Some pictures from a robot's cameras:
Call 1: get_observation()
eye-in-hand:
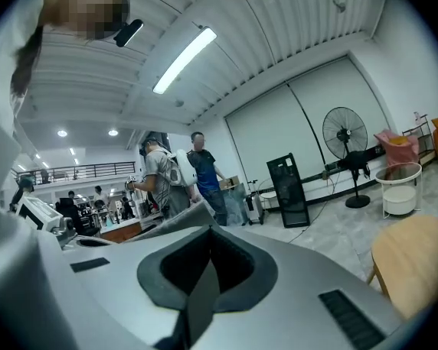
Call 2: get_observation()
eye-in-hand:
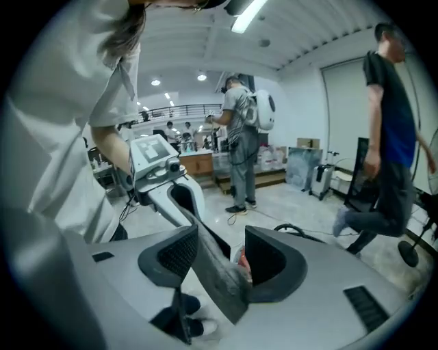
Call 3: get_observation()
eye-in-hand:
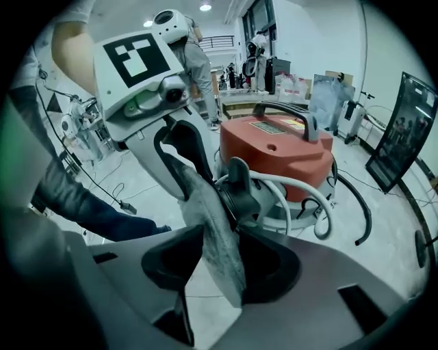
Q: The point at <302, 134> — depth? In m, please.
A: 0.15
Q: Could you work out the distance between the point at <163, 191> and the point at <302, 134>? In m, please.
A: 0.79
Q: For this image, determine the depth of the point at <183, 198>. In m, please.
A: 0.13
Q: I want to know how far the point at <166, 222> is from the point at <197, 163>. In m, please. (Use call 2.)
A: 1.12
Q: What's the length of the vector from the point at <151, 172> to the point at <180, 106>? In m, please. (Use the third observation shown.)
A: 0.09
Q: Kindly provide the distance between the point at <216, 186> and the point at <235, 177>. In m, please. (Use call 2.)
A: 1.05
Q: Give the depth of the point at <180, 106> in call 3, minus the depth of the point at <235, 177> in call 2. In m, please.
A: -1.13
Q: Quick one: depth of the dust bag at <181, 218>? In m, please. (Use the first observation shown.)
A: 0.17
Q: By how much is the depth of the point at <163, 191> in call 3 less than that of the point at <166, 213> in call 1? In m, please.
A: 0.42
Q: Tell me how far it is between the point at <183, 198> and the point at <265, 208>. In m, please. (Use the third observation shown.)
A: 0.11
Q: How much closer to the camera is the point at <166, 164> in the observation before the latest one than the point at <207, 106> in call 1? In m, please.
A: 2.67
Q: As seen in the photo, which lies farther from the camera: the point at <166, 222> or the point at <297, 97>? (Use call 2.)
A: point at <297, 97>
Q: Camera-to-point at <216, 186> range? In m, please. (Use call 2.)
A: 2.24
